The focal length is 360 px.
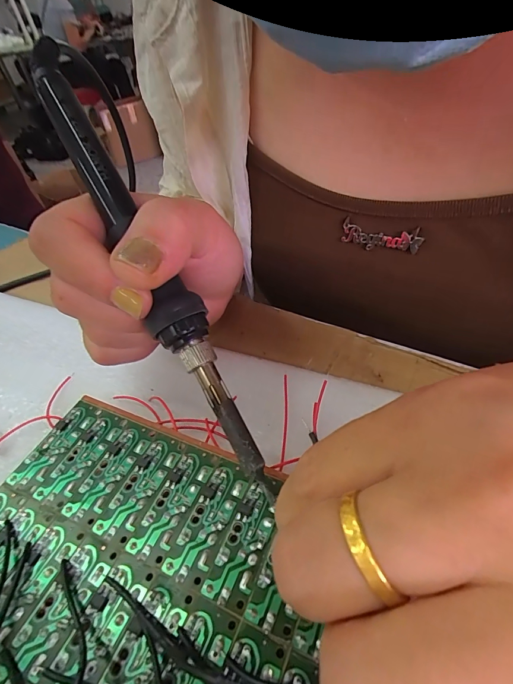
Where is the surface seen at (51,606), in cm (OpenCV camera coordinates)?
(-6.7, 8.6, 11.8)

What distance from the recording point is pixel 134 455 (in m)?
0.153

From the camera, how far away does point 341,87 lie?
0.583 feet

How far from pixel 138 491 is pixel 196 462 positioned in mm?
24

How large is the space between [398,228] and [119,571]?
0.197 meters

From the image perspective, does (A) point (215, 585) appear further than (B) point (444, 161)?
No

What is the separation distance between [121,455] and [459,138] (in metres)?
0.206

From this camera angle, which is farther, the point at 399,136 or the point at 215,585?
the point at 399,136

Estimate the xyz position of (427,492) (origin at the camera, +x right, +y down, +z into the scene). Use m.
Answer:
(0.030, 0.026, 0.062)

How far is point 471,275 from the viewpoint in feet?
0.597

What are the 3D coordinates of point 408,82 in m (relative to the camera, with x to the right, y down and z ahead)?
(0.068, -0.117, 0.162)

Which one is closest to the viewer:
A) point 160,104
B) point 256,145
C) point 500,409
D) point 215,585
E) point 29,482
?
point 500,409

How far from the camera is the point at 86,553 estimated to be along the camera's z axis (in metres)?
0.128

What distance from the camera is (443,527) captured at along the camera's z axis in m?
0.058

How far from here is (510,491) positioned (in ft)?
0.178

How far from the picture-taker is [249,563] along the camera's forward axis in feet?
0.397

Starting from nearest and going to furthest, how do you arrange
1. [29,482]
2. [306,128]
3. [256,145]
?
[29,482]
[306,128]
[256,145]

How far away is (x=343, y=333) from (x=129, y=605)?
16.6 centimetres

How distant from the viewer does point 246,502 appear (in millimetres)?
135

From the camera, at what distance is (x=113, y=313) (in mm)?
138

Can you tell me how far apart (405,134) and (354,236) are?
0.053 metres

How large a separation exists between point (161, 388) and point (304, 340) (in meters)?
0.089

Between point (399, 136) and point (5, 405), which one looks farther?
point (5, 405)
